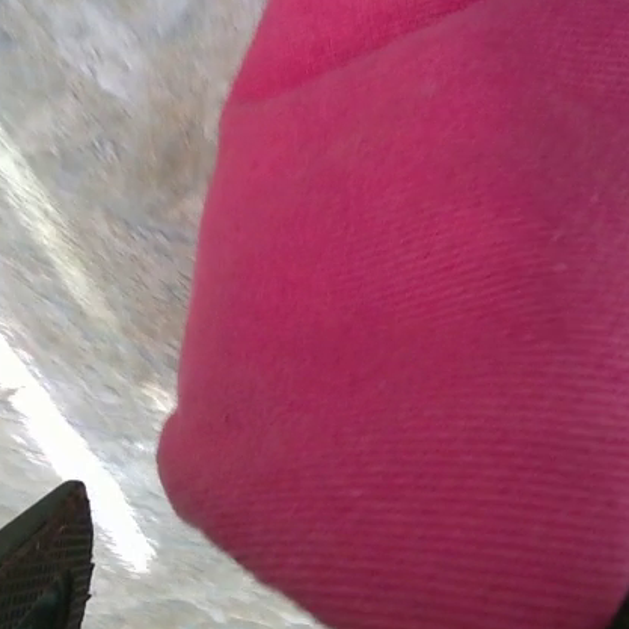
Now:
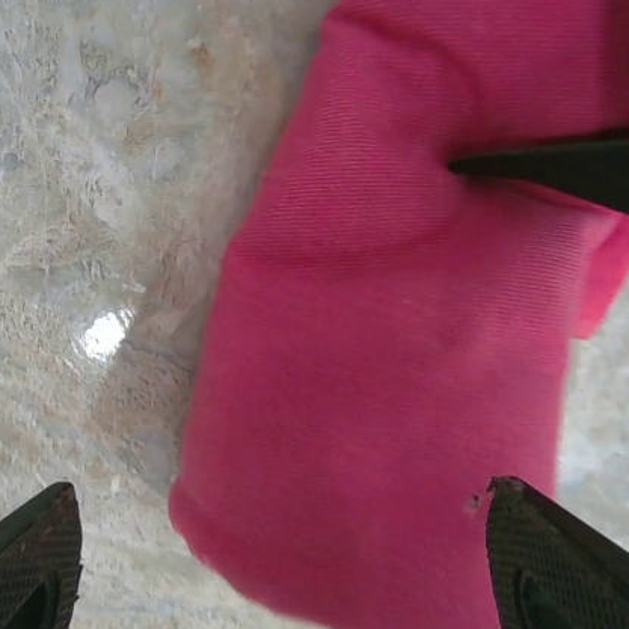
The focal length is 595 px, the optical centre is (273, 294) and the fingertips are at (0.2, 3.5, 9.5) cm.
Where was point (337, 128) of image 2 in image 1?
out of view
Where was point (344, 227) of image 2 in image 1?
[354, 20]
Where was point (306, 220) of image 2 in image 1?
[310, 24]
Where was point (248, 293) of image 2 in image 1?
[248, 142]
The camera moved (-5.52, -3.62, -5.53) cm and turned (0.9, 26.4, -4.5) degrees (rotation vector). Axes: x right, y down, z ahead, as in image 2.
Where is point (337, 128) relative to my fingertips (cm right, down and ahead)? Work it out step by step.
In image 1: out of view, so can't triangulate
Depth ≈ 17.9 cm
Right of the camera = (x - centre x) * depth / focal length = (337 - 273) * 17.9 / 595 = 1.9 cm
Down from the camera = (y - centre y) * depth / focal length = (128 - 294) * 17.9 / 595 = -5.0 cm
Offset = (right, down, depth) - fingertips = (1.9, -5.0, 17.9) - (0.2, 3.5, 9.5) = (1.7, -8.5, 8.4) cm
Between the fingers? no
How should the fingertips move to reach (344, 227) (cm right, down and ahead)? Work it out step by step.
In image 1: (354, 20)
Lens distortion: small
Corrected for the turn = (354, 20) rotated by (-0.9, -26.4, 4.5) degrees = (95, 18)
Shift in x = 95 - 344 = -249 px
Pixels from centre = 95 - 273 = -178 px
Depth = (focal length * move right - pixels from centre * move ahead) / shift = (595 * (-5.52) - (-178) * (-5.53)) / (-249) = (-3284.4 - 984.34) / (-249) = -4268.74 / (-249) = 17.1 cm
Right of the camera = (x - centre x) * depth / focal length = (344 - 273) * 17.1 / 595 = 2.0 cm
Down from the camera = (y - centre y) * depth / focal length = (227 - 294) * 17.1 / 595 = -1.9 cm
Offset = (right, down, depth) - fingertips = (2.0, -1.9, 17.1) - (0.2, 3.5, 9.5) = (1.8, -5.4, 7.6) cm
Between the fingers? no
